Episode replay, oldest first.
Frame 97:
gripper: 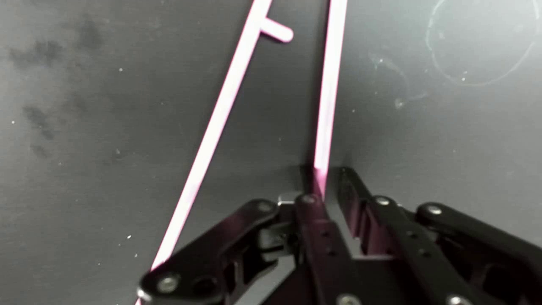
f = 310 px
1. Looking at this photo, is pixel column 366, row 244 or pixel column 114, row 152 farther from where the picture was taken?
Pixel column 114, row 152.
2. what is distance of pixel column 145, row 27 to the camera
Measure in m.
Approx. 0.147 meters.
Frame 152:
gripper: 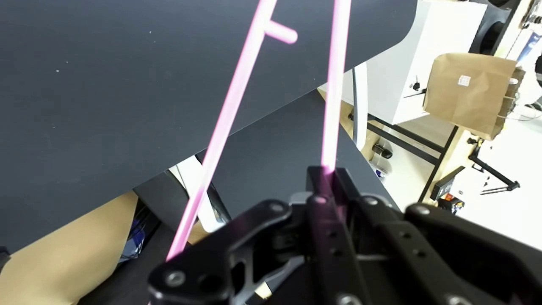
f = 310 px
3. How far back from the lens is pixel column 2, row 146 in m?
Approx. 0.383 meters.
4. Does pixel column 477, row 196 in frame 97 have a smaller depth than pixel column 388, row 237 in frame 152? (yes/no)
No.
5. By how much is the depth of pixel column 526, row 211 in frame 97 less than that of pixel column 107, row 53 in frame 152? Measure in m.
0.218 meters.
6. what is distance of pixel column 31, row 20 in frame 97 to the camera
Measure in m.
Approx. 0.145 meters.
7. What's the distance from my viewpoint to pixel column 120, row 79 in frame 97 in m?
Approx. 0.154 meters.
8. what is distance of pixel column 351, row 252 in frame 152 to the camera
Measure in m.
Approx. 0.090 meters.
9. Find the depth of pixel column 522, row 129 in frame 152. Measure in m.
Approx. 1.734 meters.
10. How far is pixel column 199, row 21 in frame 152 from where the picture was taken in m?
Approx. 0.442 meters.
